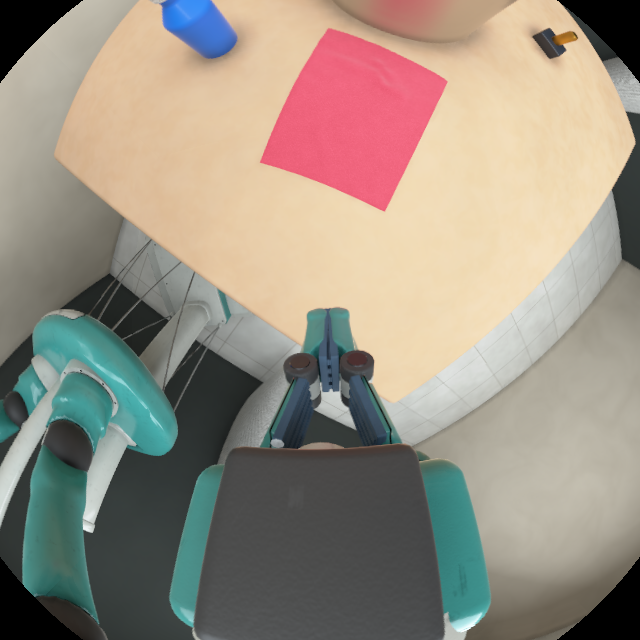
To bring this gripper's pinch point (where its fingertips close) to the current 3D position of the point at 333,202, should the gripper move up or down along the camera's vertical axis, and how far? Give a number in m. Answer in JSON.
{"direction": "up", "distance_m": 0.182}

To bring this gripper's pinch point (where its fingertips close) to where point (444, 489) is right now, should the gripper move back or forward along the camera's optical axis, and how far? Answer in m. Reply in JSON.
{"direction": "back", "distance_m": 0.096}

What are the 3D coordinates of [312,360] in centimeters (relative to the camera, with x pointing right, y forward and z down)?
(-0.3, 10.2, 1.7)

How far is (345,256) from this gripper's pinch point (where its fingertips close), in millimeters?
258

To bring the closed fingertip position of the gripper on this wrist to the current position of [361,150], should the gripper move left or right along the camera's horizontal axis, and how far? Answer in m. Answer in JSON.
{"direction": "right", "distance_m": 0.053}

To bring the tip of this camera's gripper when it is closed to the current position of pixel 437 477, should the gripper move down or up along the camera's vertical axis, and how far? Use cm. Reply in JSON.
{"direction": "down", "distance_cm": 2.6}

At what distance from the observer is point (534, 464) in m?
1.063

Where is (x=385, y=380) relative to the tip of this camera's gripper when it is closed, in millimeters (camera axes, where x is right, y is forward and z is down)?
(142, 377, 125)

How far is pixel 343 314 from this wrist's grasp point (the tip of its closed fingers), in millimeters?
16

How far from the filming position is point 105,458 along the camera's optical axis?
0.377 meters

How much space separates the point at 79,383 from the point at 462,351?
0.798 metres

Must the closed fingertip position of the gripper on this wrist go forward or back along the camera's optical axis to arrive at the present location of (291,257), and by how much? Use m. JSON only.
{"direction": "forward", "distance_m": 0.234}

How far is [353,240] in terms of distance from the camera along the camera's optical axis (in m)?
0.352

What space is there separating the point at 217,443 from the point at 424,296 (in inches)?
48.67

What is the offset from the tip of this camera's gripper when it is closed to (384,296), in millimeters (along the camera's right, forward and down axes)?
(106, 266, -51)

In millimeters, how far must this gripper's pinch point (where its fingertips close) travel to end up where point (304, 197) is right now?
264

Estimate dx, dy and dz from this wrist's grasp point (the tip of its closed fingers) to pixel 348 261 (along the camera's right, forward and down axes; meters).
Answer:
(0.040, 0.235, -0.103)

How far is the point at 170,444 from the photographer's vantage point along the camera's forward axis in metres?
0.484

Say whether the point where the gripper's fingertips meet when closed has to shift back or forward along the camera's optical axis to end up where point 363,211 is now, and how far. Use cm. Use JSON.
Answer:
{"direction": "forward", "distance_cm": 19.1}

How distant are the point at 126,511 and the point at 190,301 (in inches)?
40.92
